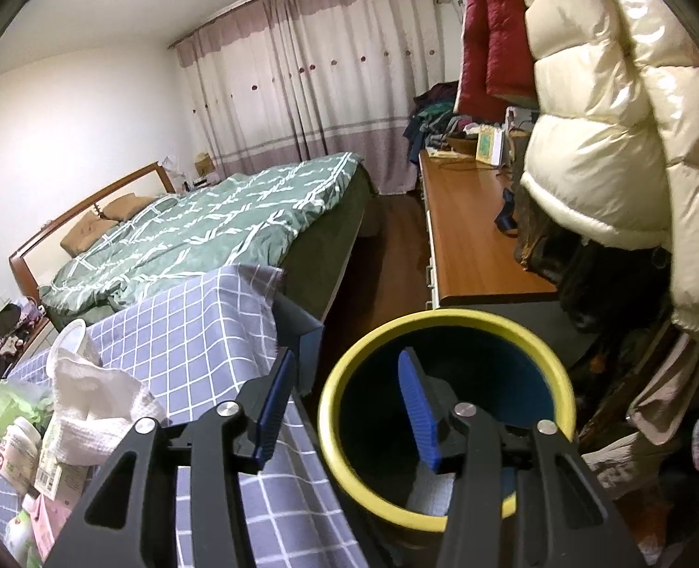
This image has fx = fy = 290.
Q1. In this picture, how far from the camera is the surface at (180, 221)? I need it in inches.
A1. 59.7 inches

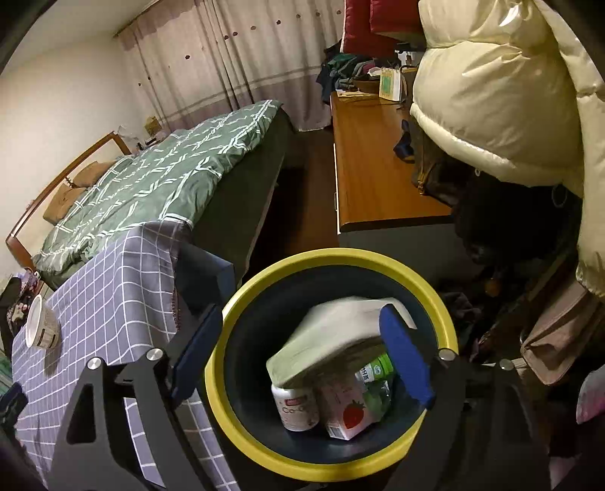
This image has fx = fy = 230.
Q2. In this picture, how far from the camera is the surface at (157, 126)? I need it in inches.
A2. 100.2 inches

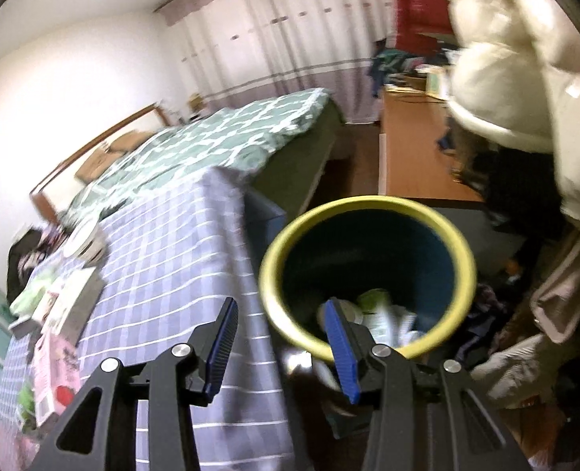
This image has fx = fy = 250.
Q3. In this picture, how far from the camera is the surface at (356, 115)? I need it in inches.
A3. 100.6 inches

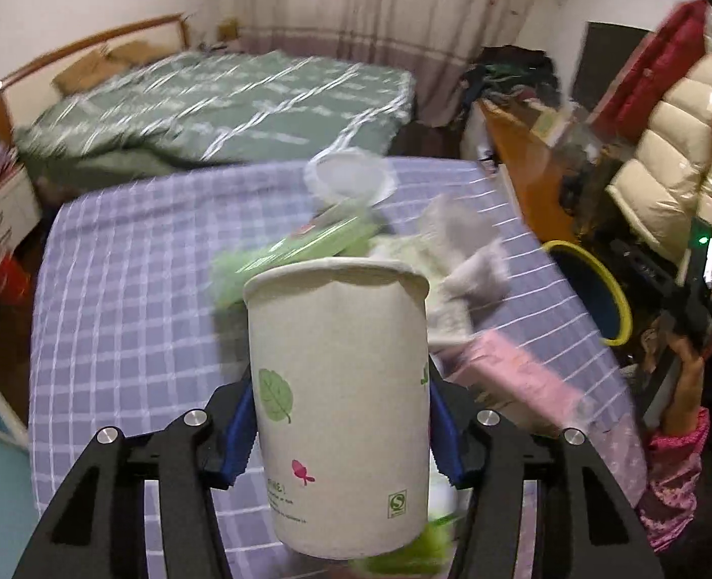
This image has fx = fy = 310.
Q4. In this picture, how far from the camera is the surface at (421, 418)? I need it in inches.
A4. 3.3 inches

